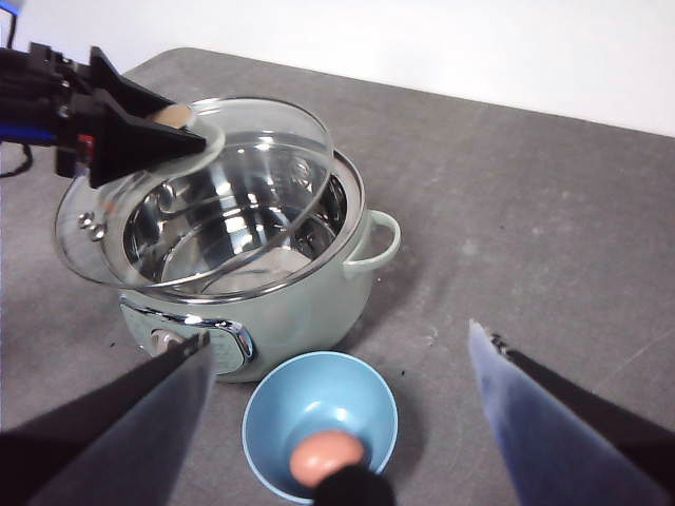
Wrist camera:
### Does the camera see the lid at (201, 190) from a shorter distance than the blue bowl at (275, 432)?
nope

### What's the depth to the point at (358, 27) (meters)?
It's about 0.807 m away.

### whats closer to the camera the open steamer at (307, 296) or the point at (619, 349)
Closer: the open steamer at (307, 296)

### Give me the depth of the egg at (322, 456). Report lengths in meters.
Somewhere near 0.367 m.

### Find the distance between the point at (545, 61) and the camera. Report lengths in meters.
Maybe 0.699 m.

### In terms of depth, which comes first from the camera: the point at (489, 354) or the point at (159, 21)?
The point at (489, 354) is closest.

